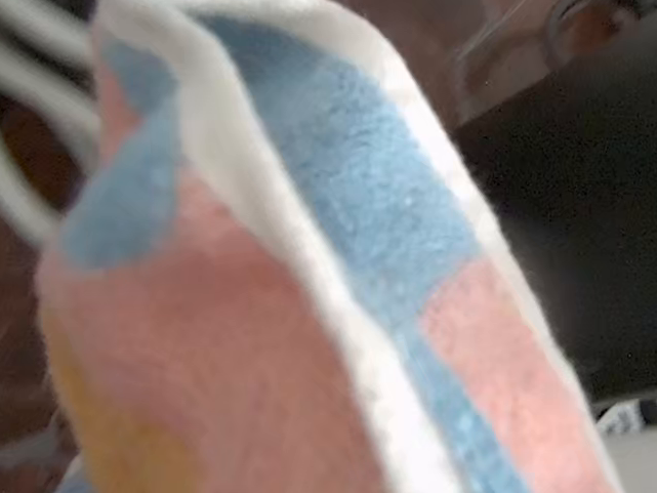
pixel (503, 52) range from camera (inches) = 13
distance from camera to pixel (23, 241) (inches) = 9
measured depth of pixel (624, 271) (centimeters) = 21
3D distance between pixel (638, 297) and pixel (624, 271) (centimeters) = 1
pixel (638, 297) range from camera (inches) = 8
